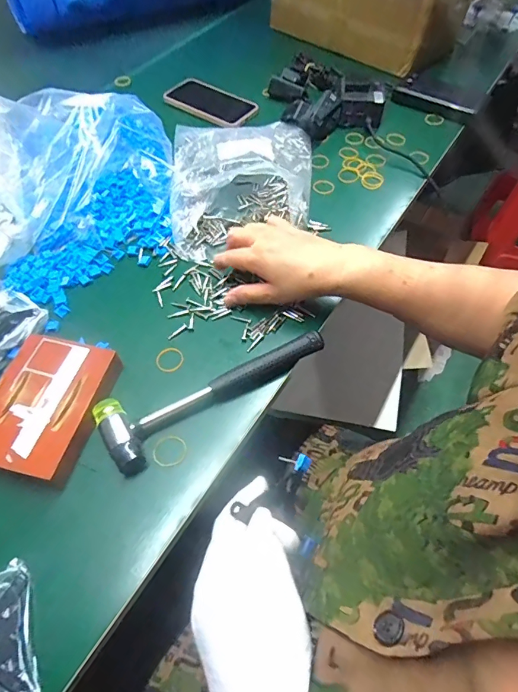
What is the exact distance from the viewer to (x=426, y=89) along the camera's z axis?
723 millimetres

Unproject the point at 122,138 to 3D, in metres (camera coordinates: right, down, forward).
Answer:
(-0.209, -0.316, 0.645)

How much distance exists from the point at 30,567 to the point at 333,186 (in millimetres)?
591

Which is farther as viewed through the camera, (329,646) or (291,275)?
(291,275)

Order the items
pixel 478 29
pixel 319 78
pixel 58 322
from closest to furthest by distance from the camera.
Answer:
1. pixel 58 322
2. pixel 319 78
3. pixel 478 29

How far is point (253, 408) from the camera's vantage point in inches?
17.04

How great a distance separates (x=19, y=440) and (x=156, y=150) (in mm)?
477

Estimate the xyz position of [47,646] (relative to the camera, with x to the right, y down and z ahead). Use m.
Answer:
(-0.163, 0.231, 0.326)

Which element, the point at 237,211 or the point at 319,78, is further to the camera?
the point at 319,78

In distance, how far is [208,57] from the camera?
34.23 inches

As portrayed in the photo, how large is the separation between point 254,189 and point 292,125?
0.528ft

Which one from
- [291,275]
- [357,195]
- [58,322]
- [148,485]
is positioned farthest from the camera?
[357,195]

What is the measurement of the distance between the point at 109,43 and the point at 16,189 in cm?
61.9

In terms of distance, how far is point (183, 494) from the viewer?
0.388 meters

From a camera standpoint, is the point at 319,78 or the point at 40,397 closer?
the point at 40,397

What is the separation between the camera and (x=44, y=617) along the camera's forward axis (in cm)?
33.7

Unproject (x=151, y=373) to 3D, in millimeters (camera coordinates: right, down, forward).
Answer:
(-118, 30, 464)

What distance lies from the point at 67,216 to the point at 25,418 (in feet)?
0.966

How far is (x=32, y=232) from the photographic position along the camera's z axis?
1.835 ft

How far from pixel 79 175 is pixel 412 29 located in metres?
0.637

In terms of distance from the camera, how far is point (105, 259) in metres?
0.549

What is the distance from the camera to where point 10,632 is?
32.8 centimetres

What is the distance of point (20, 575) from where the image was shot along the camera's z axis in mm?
351
